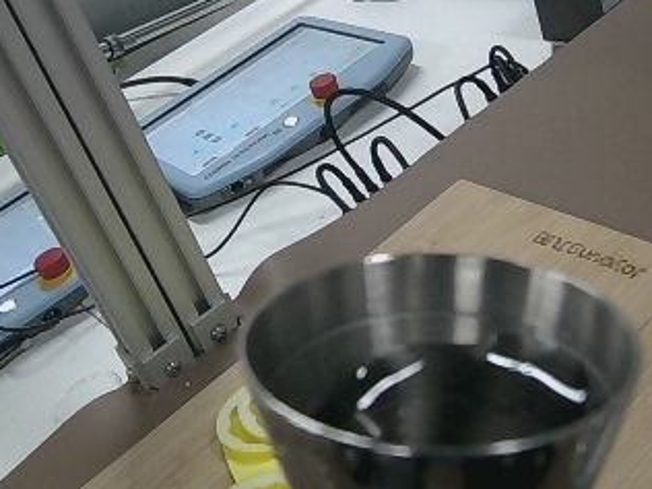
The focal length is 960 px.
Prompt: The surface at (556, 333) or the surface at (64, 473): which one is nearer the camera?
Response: surface at (556, 333)

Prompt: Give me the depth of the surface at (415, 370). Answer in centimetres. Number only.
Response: 19.1

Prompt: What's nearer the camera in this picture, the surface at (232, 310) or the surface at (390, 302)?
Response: surface at (390, 302)

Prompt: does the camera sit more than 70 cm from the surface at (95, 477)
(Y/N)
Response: N

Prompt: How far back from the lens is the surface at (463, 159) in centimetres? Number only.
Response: 65.1

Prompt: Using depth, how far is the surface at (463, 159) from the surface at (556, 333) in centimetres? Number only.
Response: 47.6

